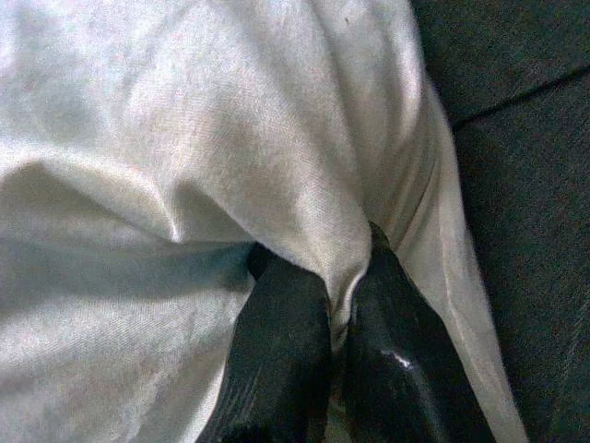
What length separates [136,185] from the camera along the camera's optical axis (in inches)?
2.60

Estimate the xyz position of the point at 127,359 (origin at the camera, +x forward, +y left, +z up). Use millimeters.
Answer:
(79, 35, -30)

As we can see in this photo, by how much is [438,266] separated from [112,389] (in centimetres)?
9.5

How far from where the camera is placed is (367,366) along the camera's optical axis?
6.3cm

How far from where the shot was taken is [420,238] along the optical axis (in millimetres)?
120

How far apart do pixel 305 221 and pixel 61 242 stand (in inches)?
1.92

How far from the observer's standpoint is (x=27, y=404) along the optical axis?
0.250 feet

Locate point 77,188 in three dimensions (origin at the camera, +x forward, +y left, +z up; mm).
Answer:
(69, 40, 5)

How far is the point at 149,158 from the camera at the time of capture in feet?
0.21

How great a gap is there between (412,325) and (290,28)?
59 millimetres

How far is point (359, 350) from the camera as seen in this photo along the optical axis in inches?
2.53

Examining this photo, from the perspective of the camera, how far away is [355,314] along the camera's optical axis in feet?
0.21

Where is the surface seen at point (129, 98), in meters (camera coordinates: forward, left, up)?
(0.068, 0.030, 0.022)

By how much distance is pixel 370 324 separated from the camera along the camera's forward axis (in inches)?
2.47

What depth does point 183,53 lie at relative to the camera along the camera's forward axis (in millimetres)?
67

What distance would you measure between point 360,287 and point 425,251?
0.06 meters

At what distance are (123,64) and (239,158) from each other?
30 mm

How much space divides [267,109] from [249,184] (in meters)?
0.01
